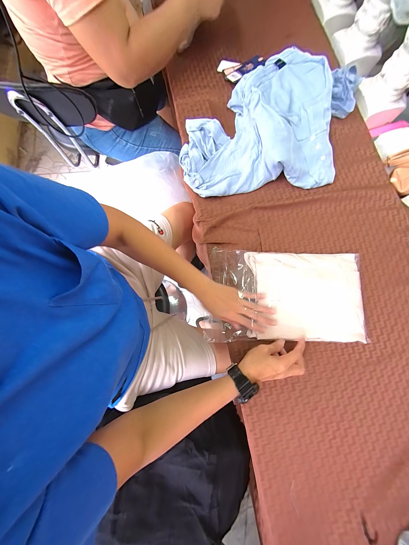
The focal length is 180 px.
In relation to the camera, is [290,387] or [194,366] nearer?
[290,387]

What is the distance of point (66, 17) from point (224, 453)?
100.9cm

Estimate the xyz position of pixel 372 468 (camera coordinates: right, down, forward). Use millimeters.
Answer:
(361, 421, 391)

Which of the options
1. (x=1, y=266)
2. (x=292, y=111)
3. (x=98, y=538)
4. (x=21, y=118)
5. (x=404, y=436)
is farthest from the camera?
(x=21, y=118)

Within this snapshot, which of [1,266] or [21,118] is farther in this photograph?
[21,118]

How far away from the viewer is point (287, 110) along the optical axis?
0.49 m

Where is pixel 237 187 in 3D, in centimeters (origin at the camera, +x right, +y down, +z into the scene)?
(8.7, -22.8, 48.7)

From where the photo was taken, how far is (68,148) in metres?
0.75

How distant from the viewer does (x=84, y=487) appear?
0.619 ft

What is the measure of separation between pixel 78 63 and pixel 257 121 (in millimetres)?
492

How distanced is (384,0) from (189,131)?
0.65 m

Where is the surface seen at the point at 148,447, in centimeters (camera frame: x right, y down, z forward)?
(-9.1, 28.6, 29.8)

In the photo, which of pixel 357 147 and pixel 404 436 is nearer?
pixel 404 436

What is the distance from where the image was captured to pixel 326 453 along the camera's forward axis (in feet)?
1.30

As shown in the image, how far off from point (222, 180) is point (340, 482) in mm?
736

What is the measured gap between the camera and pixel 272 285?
438 mm

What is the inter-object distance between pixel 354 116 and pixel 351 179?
20.3 centimetres

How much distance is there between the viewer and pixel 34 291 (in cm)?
21.3

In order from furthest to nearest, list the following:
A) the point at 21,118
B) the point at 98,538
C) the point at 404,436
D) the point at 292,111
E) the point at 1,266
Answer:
the point at 21,118
the point at 292,111
the point at 404,436
the point at 98,538
the point at 1,266

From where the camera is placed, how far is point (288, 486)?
38.3 cm

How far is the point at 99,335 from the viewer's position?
0.28 meters

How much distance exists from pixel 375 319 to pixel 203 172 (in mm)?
567

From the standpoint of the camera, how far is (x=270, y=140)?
44.2cm
